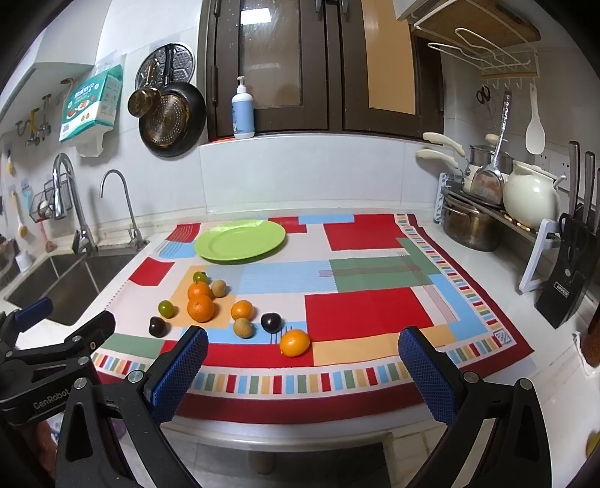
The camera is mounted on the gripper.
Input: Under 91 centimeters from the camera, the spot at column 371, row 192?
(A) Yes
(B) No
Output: A
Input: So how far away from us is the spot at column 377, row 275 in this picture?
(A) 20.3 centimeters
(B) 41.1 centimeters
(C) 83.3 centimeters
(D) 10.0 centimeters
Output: B
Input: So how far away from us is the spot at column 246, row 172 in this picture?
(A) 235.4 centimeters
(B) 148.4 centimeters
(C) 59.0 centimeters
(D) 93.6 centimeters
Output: C
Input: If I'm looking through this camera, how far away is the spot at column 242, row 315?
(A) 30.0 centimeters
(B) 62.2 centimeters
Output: A
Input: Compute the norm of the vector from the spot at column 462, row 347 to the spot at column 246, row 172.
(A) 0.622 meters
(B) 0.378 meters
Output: A
